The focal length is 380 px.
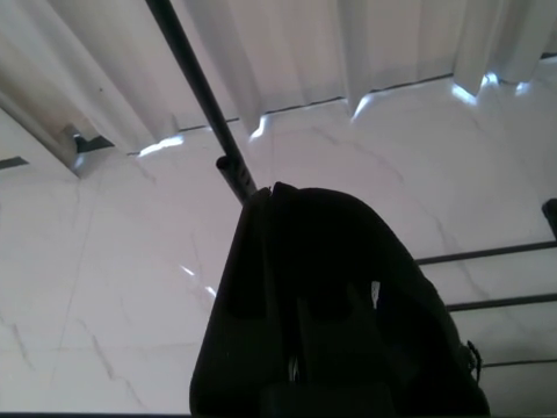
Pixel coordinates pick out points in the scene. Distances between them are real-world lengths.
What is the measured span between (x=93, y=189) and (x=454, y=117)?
143.8cm

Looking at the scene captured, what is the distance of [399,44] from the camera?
1281 mm

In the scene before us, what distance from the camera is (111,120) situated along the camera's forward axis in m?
1.400

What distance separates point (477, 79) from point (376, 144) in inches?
15.04

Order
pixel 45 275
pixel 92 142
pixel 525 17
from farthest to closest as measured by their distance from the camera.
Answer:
pixel 92 142 > pixel 45 275 > pixel 525 17

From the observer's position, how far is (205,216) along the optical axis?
1.383 metres

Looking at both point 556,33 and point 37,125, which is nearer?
point 556,33

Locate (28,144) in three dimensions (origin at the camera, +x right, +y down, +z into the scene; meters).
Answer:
(-1.013, -0.262, 1.429)

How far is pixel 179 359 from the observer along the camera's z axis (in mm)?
1150

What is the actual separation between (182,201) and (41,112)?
0.705 meters

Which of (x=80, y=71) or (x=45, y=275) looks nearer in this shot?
(x=80, y=71)

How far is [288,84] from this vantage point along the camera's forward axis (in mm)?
1400

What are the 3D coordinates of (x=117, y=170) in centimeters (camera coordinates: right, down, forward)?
(-69.9, -16.9, 158.1)

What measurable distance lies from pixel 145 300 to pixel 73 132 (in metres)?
0.888

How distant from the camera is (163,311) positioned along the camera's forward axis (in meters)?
1.238

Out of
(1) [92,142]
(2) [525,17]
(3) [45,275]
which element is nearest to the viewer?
(2) [525,17]

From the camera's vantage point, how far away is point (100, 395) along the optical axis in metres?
1.141

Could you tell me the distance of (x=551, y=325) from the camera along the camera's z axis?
1.012 meters

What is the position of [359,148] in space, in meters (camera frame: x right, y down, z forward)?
(0.286, -0.218, 1.385)

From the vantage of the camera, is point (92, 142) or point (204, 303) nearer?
point (204, 303)

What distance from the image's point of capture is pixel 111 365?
1.182 m

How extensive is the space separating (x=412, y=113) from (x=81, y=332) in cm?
141.5

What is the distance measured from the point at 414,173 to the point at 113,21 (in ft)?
3.526
